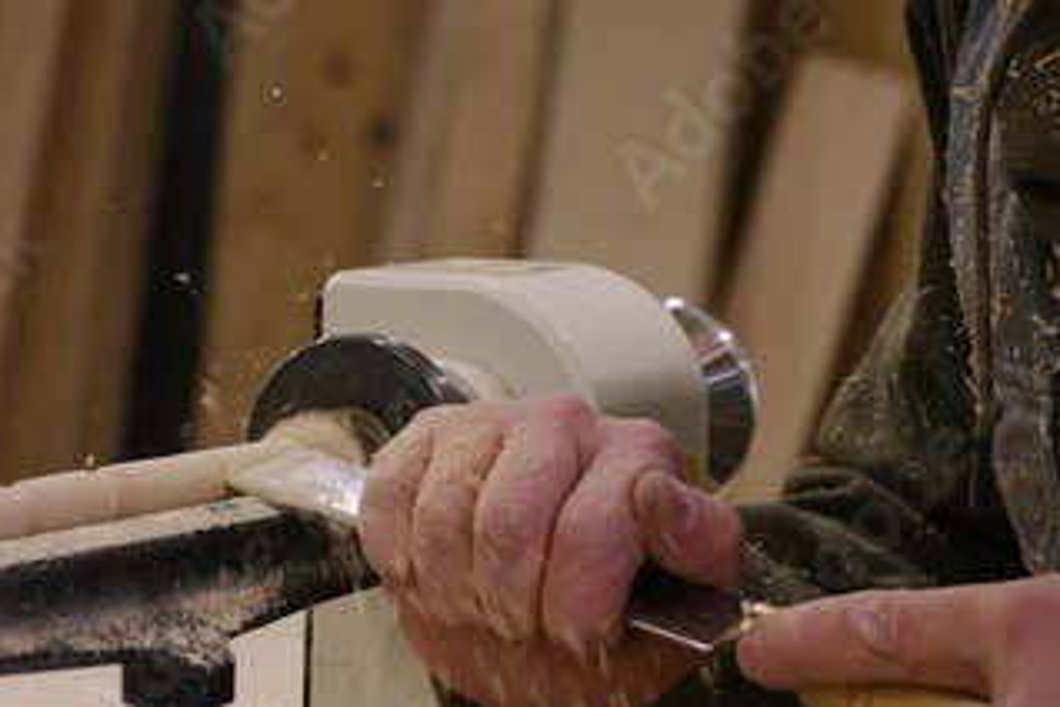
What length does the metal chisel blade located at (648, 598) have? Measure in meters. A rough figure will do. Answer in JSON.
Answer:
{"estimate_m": 0.2}
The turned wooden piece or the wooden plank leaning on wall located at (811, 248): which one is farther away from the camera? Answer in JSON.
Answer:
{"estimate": "wooden plank leaning on wall"}
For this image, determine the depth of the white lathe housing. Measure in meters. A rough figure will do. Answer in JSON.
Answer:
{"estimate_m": 1.8}
